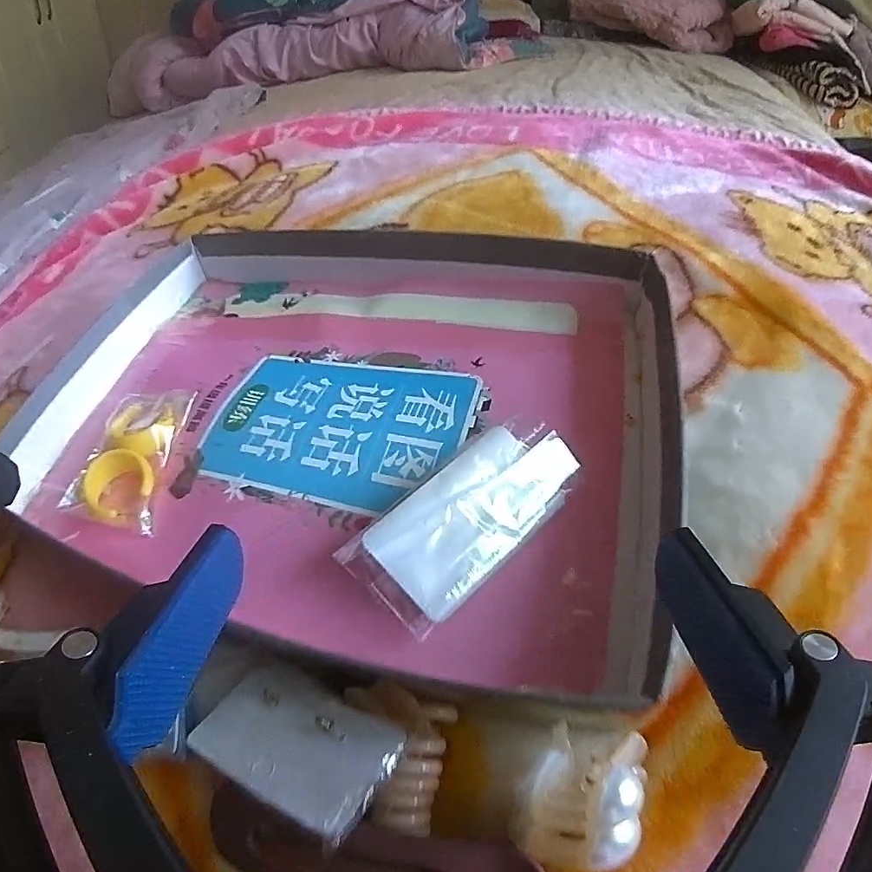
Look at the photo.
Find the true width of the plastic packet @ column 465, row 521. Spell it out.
Four centimetres

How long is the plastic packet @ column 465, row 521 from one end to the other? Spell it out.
Nine centimetres

